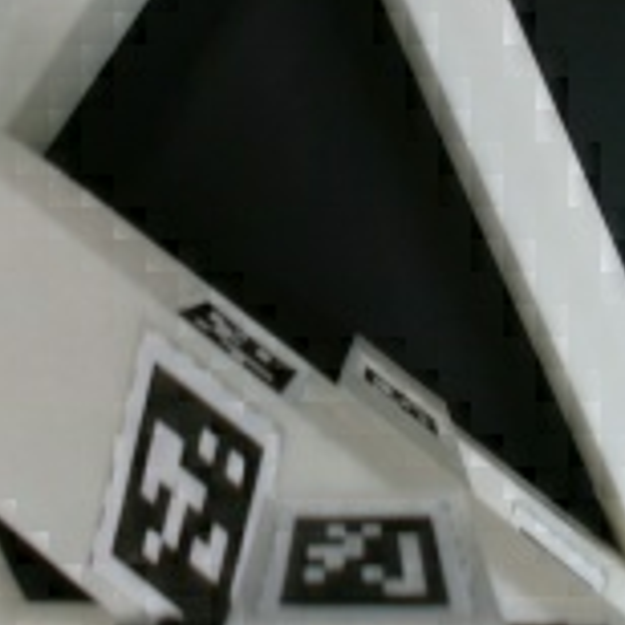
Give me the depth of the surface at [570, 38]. 0.19 metres
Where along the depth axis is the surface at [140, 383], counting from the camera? 0.12 metres
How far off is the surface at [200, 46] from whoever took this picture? 0.20 metres
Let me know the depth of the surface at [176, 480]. 0.12 metres
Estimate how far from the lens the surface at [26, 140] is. 0.18 metres
